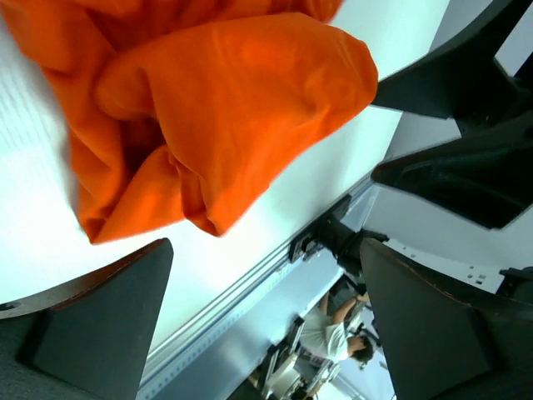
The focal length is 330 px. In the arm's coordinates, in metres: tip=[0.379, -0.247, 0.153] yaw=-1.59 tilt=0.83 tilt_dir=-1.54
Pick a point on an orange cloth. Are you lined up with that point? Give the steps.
Orange cloth: at (191, 99)
Where the gripper would land if lowered vertically: (125, 155)
Error right in the image ~ 0.021 m
Error up in the image ~ 0.044 m
Image right, in the arm's axes = (cos(yaw), sin(yaw)) = (cos(-1.59), sin(-1.59)) = (-0.019, -1.000)
Image up, in the arm's axes = (-sin(yaw), cos(yaw)) = (1.000, -0.019)
Move = error right * image right + error up * image up = 0.021 * (-0.019, -1.000) + 0.044 * (1.000, -0.019) = (0.044, -0.022) m
New position = tip + move = (0.379, -0.247) + (0.044, -0.022) = (0.423, -0.269) m
Distance to move = sqrt(0.044**2 + (-0.022)**2) = 0.049 m
Lined up (within 0.02 m)? 0.049 >= 0.02, so no
